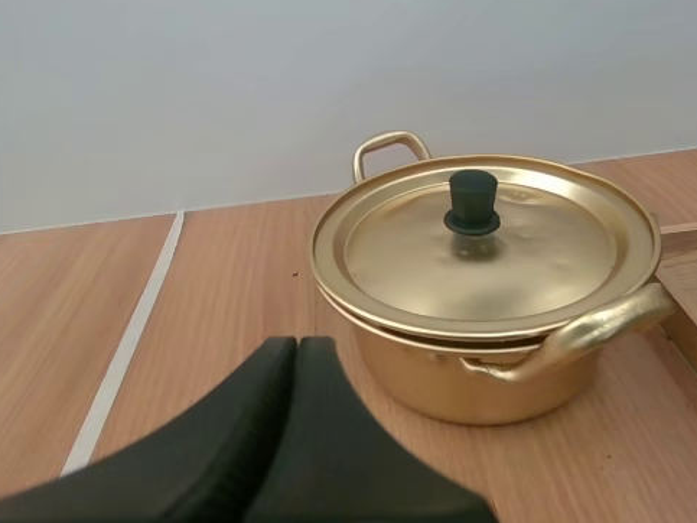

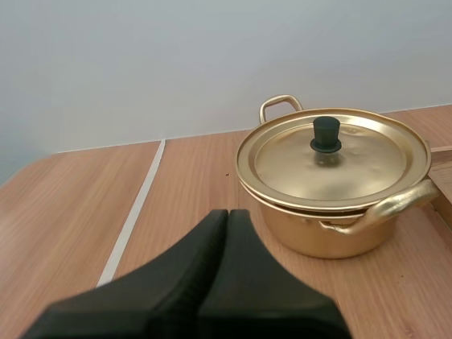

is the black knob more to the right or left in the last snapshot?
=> Right.
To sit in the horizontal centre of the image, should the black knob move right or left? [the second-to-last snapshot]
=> Left.
